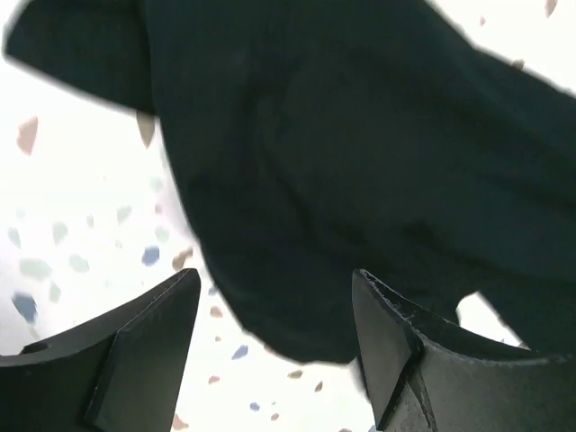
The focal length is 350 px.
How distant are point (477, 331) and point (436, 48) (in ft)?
0.845

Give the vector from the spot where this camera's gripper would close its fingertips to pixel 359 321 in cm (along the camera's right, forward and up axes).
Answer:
(3.4, -1.3, -1.5)

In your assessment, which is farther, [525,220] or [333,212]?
[525,220]

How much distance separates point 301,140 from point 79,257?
0.182m

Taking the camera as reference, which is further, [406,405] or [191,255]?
[191,255]

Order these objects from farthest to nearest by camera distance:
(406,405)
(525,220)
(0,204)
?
(525,220) > (0,204) > (406,405)

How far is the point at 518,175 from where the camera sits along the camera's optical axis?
1.043 ft

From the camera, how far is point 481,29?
299 millimetres

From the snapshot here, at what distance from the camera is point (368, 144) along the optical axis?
282 mm

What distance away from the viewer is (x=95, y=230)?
245 millimetres

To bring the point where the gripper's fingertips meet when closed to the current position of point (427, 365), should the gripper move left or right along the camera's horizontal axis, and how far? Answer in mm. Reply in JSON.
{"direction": "right", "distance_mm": 35}

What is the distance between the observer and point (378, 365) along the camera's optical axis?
4.18 inches

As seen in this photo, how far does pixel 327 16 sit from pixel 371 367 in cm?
24.5

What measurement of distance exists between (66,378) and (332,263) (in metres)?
0.237

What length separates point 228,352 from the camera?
0.277 m

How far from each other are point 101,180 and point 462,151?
11.28 inches

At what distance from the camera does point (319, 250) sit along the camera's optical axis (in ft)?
0.928

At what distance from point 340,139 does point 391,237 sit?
3.60 inches

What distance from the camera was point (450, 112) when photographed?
0.291m

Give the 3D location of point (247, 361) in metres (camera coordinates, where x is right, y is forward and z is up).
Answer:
(-0.037, 0.281, -0.115)

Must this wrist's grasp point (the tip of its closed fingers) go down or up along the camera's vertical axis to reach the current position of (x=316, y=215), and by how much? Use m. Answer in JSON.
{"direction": "up", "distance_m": 0.027}

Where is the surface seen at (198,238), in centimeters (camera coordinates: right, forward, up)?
(-7.1, 26.1, -1.4)

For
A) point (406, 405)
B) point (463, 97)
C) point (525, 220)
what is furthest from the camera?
point (525, 220)

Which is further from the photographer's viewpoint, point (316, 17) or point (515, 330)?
point (515, 330)

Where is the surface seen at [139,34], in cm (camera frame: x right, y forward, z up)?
(-10.3, 23.1, 12.3)

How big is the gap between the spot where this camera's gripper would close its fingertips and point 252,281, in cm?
13.0

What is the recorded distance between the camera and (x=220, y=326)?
27.3 cm
